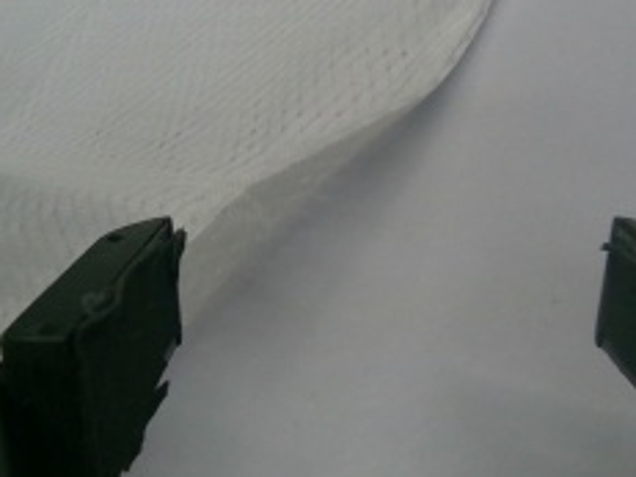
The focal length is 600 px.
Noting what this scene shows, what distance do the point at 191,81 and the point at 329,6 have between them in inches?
2.56

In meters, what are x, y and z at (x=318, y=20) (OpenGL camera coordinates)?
(0.000, 0.089, -0.243)

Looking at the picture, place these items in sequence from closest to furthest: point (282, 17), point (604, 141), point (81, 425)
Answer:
1. point (81, 425)
2. point (604, 141)
3. point (282, 17)

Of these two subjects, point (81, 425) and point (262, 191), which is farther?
point (262, 191)

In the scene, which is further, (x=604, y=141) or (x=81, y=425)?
(x=604, y=141)

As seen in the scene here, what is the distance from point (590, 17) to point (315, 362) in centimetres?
15.1

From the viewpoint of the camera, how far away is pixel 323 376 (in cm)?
17.5

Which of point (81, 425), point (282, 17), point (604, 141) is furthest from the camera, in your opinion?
point (282, 17)

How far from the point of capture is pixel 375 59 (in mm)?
224

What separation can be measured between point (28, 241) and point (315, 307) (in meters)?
0.12

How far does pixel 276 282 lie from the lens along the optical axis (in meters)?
0.19

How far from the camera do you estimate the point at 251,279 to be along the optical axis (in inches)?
7.68

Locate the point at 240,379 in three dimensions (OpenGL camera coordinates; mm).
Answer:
(-23, -42, -181)

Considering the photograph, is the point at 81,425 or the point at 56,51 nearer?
the point at 81,425

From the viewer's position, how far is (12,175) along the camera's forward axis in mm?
251

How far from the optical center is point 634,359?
3.43 inches

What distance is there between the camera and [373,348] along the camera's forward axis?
17.5 cm

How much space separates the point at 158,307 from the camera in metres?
0.09

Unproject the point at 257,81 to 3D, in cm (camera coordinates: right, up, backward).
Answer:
(-2.4, 6.3, -23.8)

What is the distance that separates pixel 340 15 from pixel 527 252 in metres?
0.13

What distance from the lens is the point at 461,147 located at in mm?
197

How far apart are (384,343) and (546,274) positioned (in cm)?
5.1

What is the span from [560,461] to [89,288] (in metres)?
0.12
